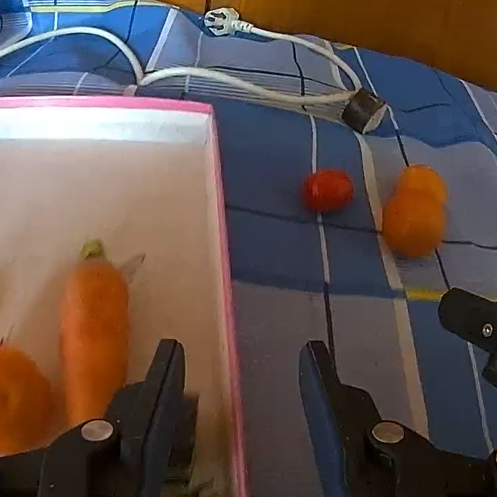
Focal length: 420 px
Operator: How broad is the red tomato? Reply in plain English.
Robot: The red tomato has a width of 3.1 centimetres.
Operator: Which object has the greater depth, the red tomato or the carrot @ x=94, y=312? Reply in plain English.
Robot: Looking at the red tomato and the carrot @ x=94, y=312, the one further back is the red tomato.
